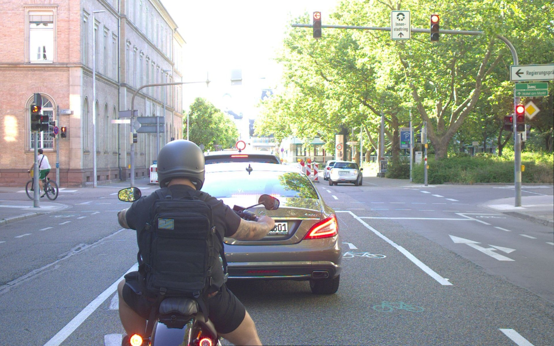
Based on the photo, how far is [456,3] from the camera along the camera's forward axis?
164 feet

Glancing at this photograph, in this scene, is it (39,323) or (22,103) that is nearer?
(39,323)

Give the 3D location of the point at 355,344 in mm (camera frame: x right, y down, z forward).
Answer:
(658, 1420, 8047)

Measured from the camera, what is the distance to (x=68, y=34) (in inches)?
1902

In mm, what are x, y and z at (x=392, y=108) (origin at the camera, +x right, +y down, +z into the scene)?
(8163, -4195, 68830)

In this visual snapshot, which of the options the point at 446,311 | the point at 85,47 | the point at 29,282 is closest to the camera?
the point at 446,311

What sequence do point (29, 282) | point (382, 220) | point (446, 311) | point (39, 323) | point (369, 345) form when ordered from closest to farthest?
point (369, 345) → point (39, 323) → point (446, 311) → point (29, 282) → point (382, 220)

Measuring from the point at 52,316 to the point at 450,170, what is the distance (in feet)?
154

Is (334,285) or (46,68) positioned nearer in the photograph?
(334,285)

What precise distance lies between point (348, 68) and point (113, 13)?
21223mm

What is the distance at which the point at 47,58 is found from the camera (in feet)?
161

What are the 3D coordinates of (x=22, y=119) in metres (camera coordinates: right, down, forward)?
(-12.34, -2.44, 48.35)

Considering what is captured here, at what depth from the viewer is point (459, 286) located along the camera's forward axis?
38.2ft

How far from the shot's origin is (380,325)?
29.3 feet

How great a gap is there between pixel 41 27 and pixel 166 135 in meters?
29.3

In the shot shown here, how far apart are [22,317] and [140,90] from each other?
54.9 meters

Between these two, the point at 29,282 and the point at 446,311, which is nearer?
the point at 446,311

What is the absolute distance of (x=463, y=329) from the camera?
8.74 metres

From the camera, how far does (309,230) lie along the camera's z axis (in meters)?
9.75

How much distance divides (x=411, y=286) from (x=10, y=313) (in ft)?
15.2

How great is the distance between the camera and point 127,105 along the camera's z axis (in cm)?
6042

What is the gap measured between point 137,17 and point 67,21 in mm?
13422

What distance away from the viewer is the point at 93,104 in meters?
50.5
